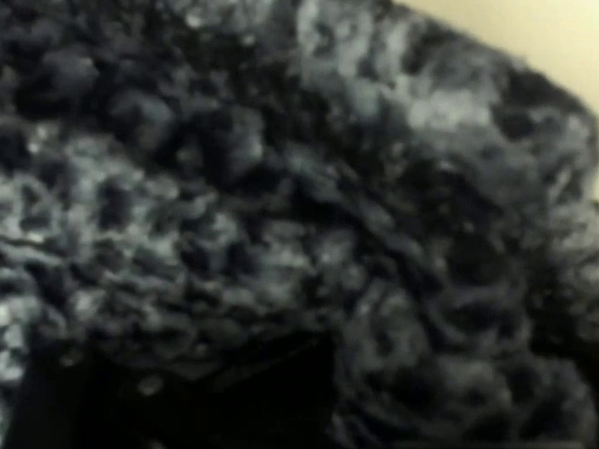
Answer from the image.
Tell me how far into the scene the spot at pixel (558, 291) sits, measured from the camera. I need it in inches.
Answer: 4.4
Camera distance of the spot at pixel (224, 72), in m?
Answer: 0.110
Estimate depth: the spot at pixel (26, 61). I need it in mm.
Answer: 108
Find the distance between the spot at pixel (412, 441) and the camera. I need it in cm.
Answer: 9.2
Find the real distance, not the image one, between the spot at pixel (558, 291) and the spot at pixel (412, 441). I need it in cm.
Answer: 4.1
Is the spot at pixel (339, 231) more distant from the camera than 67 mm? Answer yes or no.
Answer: Yes.
